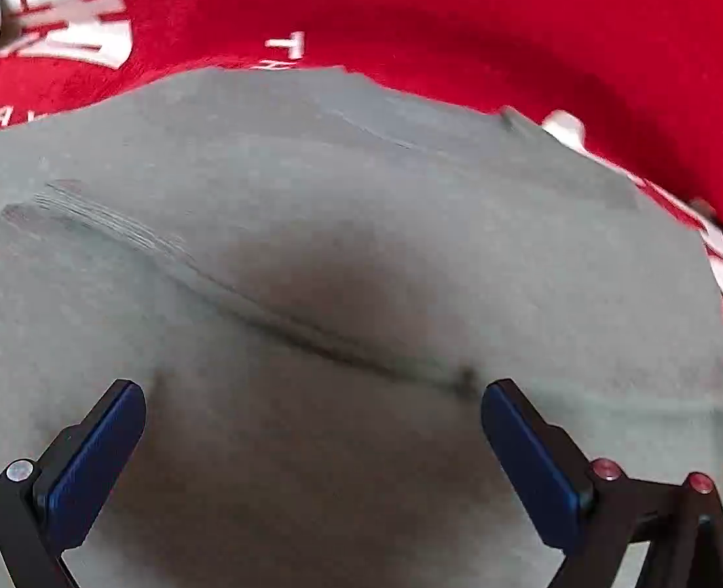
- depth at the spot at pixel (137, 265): 14.6 cm
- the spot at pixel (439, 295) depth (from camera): 16.4 cm
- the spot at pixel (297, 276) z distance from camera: 15.8 cm
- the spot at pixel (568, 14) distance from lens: 20.4 cm
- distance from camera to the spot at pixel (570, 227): 20.8 cm
